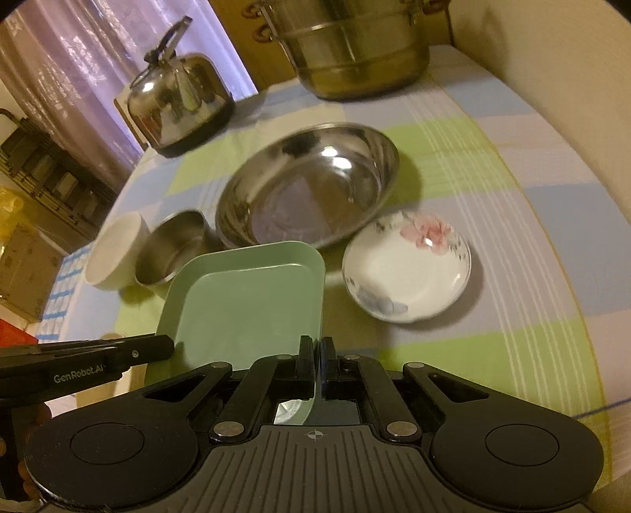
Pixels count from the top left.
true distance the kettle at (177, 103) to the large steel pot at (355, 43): 364mm
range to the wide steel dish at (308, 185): 337mm
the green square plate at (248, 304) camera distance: 190mm
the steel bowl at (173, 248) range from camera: 363mm
